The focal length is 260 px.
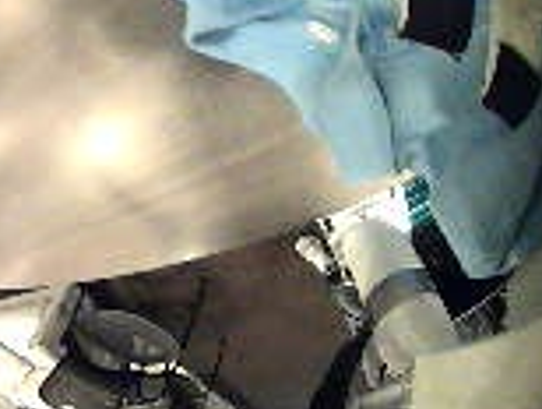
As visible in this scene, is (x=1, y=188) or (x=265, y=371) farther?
(x=265, y=371)

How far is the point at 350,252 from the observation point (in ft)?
1.352

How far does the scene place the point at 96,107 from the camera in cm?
20.0

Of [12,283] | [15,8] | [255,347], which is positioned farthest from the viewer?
[255,347]

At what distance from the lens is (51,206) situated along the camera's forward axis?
25.0cm

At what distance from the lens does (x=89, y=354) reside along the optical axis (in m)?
1.016

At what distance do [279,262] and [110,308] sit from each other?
1239mm

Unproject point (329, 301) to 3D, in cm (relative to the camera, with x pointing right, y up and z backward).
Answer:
(39.4, -59.5, -172.6)

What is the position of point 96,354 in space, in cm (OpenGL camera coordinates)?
(-80.3, -82.1, -105.8)

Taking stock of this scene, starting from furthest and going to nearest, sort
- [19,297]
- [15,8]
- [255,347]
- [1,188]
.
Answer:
[255,347] > [19,297] > [1,188] > [15,8]

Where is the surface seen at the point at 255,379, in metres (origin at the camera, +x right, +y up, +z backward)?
(-0.008, -1.657, -2.382)

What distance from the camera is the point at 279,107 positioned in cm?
23.6

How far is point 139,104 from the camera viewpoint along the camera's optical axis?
20.8cm

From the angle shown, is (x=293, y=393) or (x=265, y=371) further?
(x=293, y=393)

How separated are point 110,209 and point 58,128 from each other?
11.4cm

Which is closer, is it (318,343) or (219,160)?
(219,160)

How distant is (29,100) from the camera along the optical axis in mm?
176

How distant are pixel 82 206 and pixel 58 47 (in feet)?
0.615

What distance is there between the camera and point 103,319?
997mm

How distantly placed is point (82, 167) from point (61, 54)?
125 mm

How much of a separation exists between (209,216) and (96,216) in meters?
0.140

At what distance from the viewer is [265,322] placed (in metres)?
1.802

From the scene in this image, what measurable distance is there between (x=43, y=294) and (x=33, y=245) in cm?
139.5
